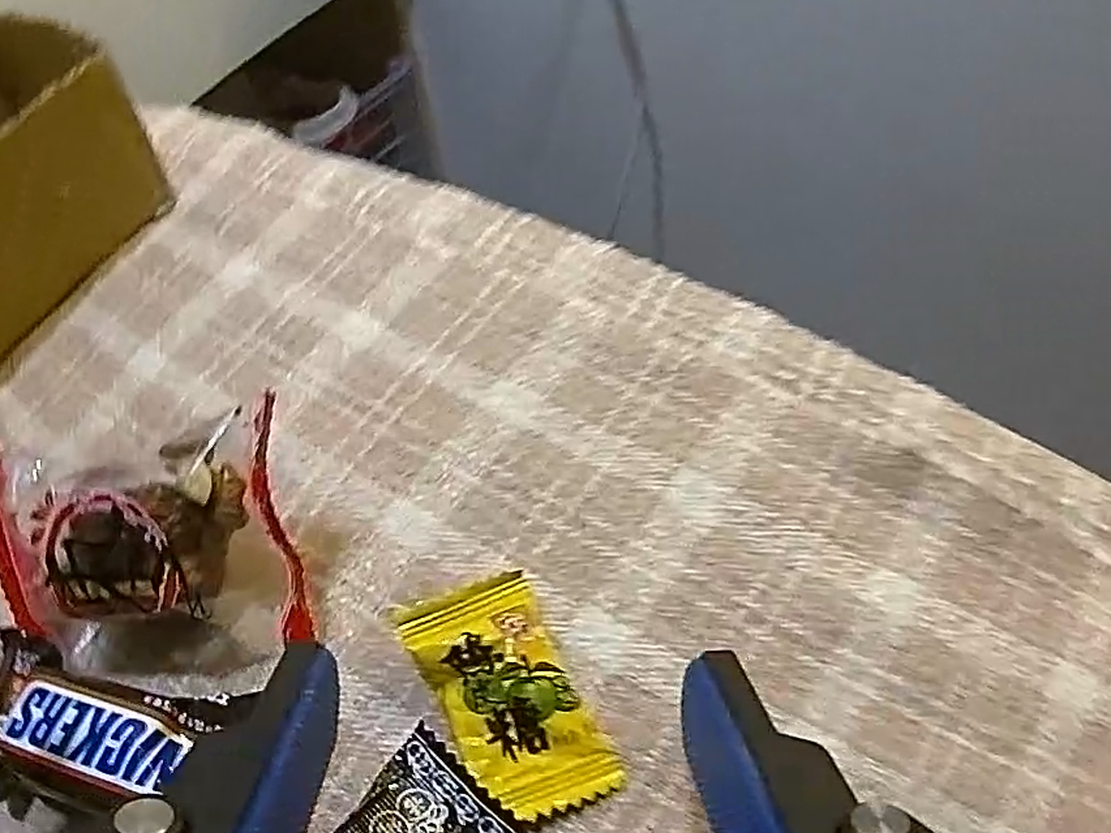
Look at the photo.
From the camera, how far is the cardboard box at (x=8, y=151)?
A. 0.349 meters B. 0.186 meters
B

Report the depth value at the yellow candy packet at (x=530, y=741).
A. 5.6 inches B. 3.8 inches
A

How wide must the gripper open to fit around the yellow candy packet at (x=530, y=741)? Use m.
0.024 meters.

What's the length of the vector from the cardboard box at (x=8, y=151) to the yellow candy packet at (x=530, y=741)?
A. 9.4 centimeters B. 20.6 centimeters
B

